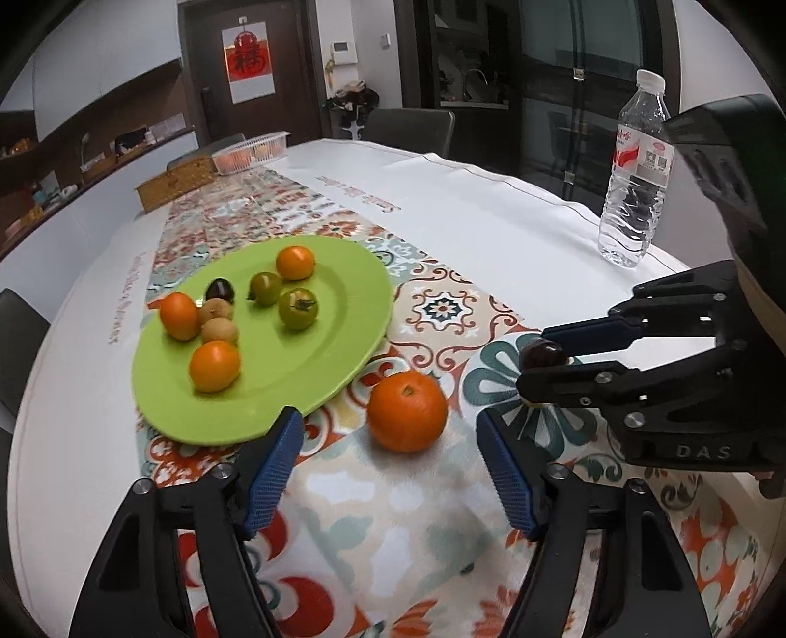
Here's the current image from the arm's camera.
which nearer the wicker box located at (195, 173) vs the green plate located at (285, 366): the green plate
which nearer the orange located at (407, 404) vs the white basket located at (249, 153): the orange
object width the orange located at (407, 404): 1.5 in
